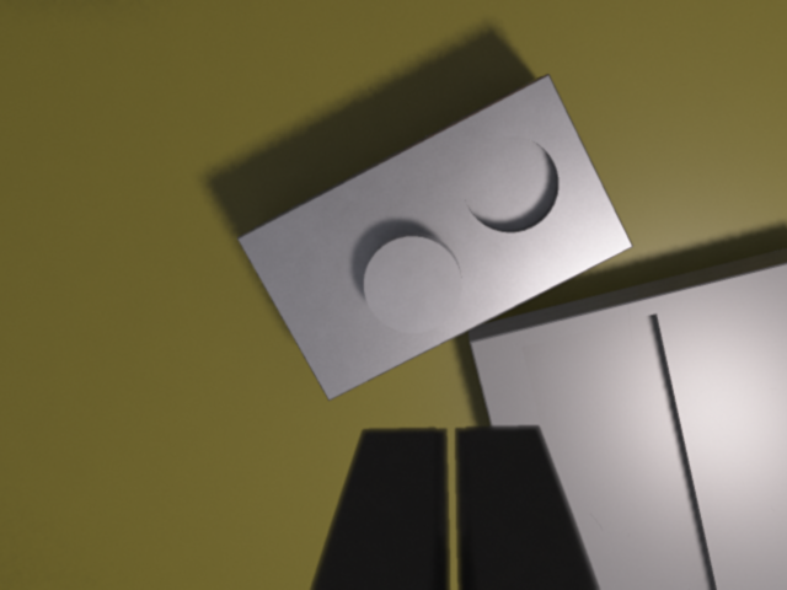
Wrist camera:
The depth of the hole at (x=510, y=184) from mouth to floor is 0.7 centimeters.
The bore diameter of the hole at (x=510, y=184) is 2.8 centimeters.
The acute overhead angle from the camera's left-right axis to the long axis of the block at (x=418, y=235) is 28 degrees.
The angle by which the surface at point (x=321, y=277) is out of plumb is 90 degrees.
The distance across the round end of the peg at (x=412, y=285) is 2.8 centimeters.
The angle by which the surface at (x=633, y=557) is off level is 0 degrees.
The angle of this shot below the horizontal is 79 degrees.
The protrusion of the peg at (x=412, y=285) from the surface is 1.0 centimeters.
